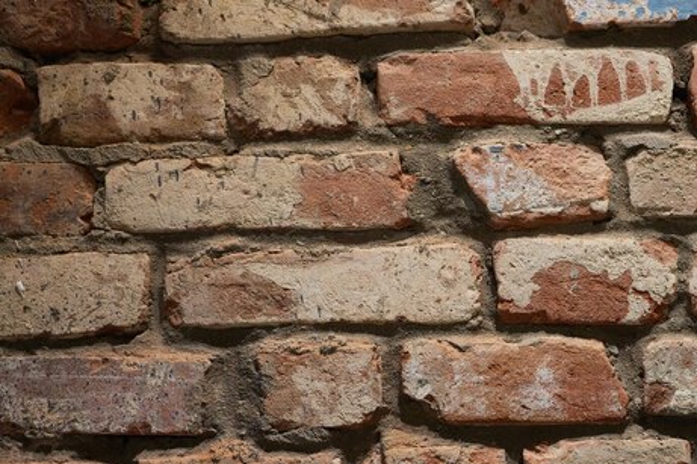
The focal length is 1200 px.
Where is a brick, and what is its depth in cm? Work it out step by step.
Position in the image: (330, 287)
Edges: (167, 290), (478, 281)
Span in pixels = √((478 - 167)² + (290 - 281)²) = 311 px
True span ≈ 24.8 cm
Distance = focal length · true span / span in pixels = 1200 · 24.8 / 311 = 95.7 cm
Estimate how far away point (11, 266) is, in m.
0.973
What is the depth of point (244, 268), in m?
0.962
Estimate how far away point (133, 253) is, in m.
0.973
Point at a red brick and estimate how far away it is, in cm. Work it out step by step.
Position in the image: (523, 88)
Edges: (378, 88), (672, 85)
Span in pixels = √((672 - 378)² + (88 - 85)²) = 294 px
True span ≈ 23.7 cm
Distance = focal length · true span / span in pixels = 1200 · 23.7 / 294 = 96.7 cm
